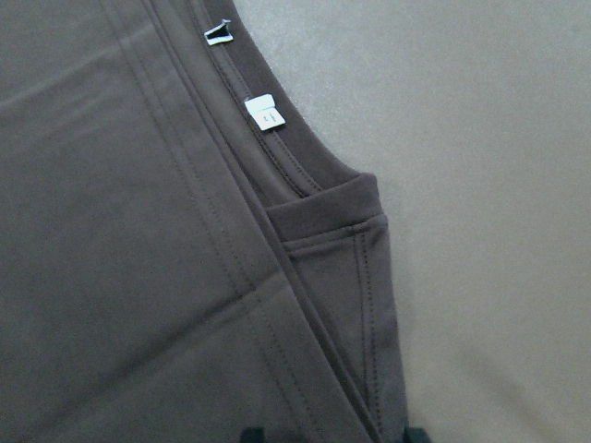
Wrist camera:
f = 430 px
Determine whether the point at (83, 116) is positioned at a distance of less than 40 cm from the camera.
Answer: yes
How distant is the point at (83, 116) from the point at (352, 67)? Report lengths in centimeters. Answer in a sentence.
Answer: The segment joining the point at (352, 67) and the point at (83, 116) has a length of 13.5 cm.
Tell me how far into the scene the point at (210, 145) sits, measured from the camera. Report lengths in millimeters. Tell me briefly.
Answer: The depth of the point at (210, 145) is 198 mm.
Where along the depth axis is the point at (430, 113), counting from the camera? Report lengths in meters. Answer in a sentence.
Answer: The estimated depth of the point at (430, 113) from the camera is 0.199 m.
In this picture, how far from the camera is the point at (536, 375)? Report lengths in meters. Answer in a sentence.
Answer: The camera is separated from the point at (536, 375) by 0.156 m.
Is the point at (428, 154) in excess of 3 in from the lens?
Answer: yes
